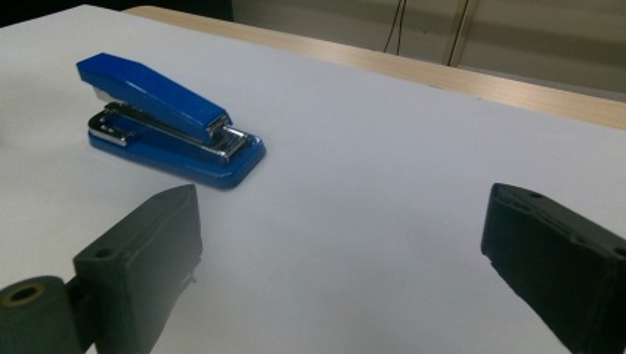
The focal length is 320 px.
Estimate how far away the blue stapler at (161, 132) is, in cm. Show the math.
Real size ≈ 5.7 cm
Opposite edges: (150, 164), (179, 85)
Size in pixels = √((179 - 150)² + (164 - 85)²) = 84 px
Distance = focal length × real size / size in pixels = 320 × 5.7 / 84 = 21.7 cm
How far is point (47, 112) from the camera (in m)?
0.277
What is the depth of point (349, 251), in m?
0.172
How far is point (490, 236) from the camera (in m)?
0.090
